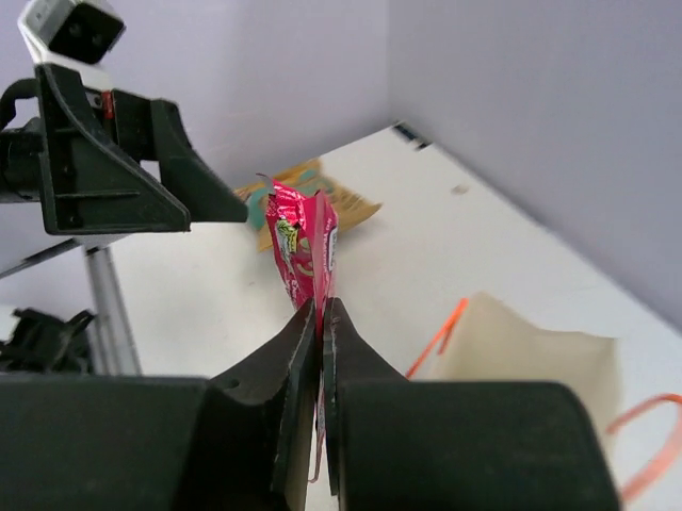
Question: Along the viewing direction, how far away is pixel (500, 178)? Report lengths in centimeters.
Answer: roughly 79.8 centimeters

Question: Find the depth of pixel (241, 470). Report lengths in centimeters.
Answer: roughly 4.8 centimeters

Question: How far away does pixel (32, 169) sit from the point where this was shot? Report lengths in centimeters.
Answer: roughly 29.4 centimeters

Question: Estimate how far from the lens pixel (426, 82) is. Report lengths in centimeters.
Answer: roughly 85.7 centimeters

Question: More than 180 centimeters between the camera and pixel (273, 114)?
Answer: no

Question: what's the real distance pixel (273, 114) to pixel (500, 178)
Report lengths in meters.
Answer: roughly 0.474 meters

